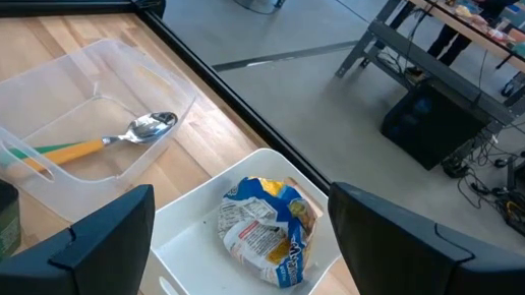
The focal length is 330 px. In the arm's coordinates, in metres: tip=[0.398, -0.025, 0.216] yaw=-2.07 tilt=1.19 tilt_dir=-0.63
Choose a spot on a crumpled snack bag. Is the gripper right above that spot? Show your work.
Crumpled snack bag: pixel (266, 230)
Where the gripper would land: below the picture
Offset right in the picture ≈ 0.088 m
Offset up in the picture ≈ 0.105 m
Picture right, in the arm's axes = (cos(yaw), sin(yaw)) = (cos(-2.07), sin(-2.07)) = (-0.479, -0.878)
Picture up, in the arm's axes = (-sin(yaw), cos(yaw)) = (0.878, -0.479)
Move = offset right × picture right + offset up × picture up = 0.088 × (-0.479, -0.878) + 0.105 × (0.878, -0.479) = (0.050, -0.128) m
New position = tip + move = (0.398, -0.025) + (0.050, -0.128) = (0.448, -0.153) m
Distance to move = √(0.050² + (-0.128)²) = 0.137 m
Lined up (within 0.02 m)? 0.137 ≥ 0.02, so no
